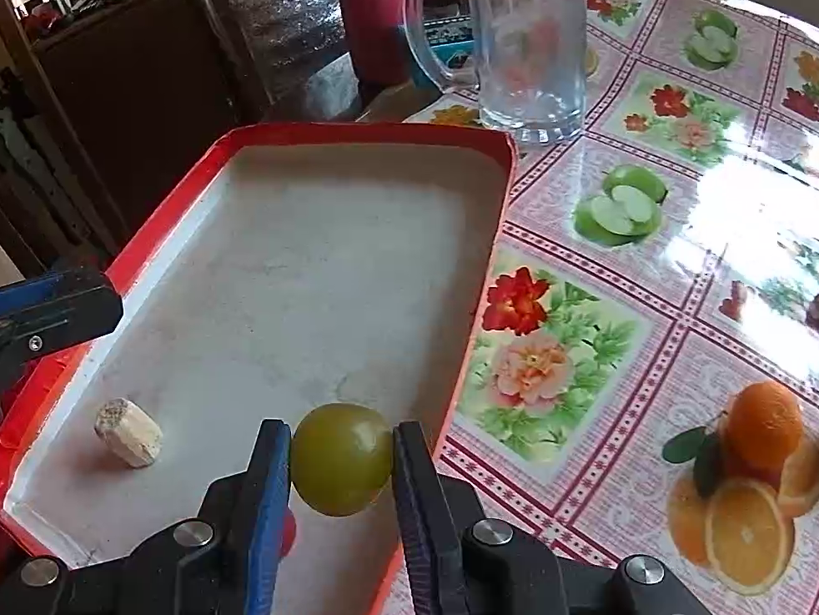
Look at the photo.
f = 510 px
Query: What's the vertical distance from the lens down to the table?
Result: 19.1 cm
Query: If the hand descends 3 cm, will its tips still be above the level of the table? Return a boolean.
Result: True
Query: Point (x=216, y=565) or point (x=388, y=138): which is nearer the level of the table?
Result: Point (x=388, y=138)
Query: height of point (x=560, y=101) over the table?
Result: 2.7 cm
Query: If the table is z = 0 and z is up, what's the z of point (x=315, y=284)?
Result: 0.0 cm
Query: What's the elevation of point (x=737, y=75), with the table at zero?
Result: 2.4 cm
